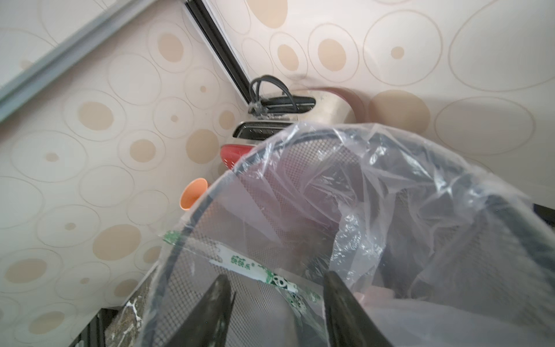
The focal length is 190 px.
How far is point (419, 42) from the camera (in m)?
0.254
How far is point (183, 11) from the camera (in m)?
0.467
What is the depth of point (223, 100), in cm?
60.6
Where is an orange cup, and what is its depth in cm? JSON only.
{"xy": [197, 187], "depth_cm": 52.8}
